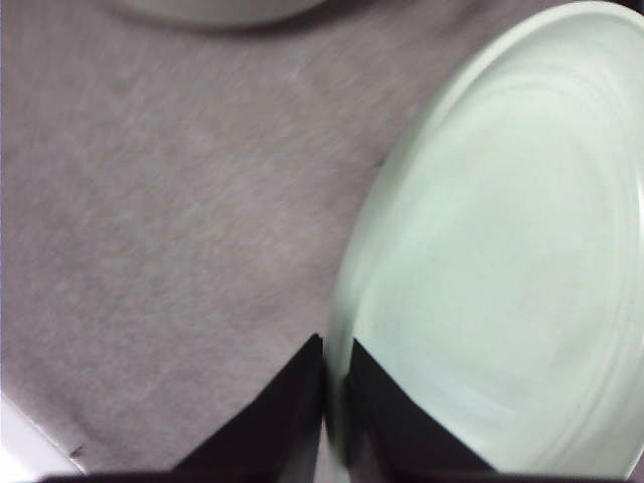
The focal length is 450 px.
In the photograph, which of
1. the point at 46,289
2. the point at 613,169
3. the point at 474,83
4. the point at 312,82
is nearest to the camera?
the point at 474,83

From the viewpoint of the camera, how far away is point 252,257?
272mm

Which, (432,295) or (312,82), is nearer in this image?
(432,295)

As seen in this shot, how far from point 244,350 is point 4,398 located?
0.127 meters

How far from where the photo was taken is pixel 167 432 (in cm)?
26.6

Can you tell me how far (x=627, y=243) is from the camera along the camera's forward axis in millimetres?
206

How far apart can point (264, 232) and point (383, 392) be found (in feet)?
0.629

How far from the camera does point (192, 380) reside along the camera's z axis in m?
0.268

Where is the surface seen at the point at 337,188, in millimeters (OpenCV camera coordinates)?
(4, -32, 284)

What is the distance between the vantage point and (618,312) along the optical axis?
213 mm

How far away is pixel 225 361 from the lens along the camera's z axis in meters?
0.273

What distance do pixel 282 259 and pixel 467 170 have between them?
0.154 metres

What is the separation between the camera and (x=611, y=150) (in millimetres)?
182

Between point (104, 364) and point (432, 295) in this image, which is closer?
point (432, 295)

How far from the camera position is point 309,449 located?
0.295 feet

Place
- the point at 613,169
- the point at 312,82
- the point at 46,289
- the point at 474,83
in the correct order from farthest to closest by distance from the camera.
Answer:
the point at 312,82, the point at 46,289, the point at 613,169, the point at 474,83

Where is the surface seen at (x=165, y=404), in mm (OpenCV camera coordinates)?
(-96, 95, 265)

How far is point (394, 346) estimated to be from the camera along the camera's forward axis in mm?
147

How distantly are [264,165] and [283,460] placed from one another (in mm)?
218

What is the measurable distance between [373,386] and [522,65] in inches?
4.10

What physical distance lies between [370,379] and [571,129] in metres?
0.124

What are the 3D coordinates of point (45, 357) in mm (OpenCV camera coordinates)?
(-153, 63, 246)

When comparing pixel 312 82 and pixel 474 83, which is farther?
pixel 312 82
